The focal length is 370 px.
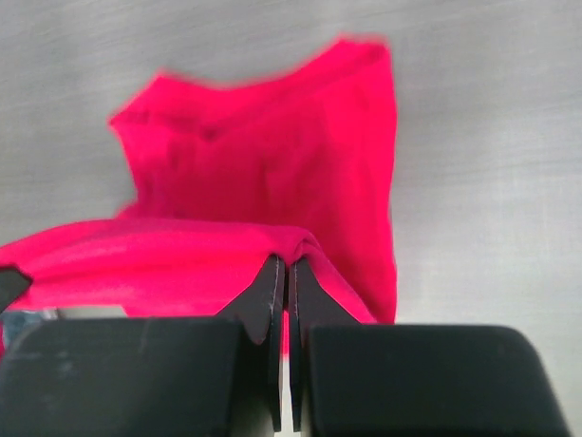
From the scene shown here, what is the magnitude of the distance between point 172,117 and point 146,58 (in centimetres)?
5.0

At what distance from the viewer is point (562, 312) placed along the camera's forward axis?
0.247 metres

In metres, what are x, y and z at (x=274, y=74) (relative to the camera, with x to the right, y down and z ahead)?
(-0.012, -0.103, 0.265)

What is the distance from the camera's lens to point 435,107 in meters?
0.240

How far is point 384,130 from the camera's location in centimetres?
24.8

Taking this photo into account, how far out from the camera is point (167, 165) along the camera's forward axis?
0.302 m

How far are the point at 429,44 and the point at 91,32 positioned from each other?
26.1 cm

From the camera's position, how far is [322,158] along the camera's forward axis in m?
0.261

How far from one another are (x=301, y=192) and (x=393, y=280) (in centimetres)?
9.3

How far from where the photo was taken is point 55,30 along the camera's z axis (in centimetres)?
30.9

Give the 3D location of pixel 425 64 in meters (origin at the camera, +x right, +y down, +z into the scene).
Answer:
(0.086, -0.099, 0.236)

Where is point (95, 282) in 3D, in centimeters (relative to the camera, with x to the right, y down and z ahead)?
(-10.8, 3.5, 20.5)

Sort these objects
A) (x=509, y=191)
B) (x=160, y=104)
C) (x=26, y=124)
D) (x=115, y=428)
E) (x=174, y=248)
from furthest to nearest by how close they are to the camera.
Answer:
(x=26, y=124) > (x=160, y=104) > (x=509, y=191) > (x=174, y=248) > (x=115, y=428)

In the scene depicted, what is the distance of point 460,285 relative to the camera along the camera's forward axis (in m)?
0.263

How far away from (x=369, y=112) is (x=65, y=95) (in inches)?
10.33

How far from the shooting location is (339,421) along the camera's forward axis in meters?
0.030

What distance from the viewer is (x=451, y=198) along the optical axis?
251 mm

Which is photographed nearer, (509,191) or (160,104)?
(509,191)

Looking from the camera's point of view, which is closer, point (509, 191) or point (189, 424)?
point (189, 424)

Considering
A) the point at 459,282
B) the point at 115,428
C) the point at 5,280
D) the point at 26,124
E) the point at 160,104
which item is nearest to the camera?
the point at 115,428

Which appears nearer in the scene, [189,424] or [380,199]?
[189,424]

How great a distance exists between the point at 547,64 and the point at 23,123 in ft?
1.375

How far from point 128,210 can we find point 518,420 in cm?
34.0
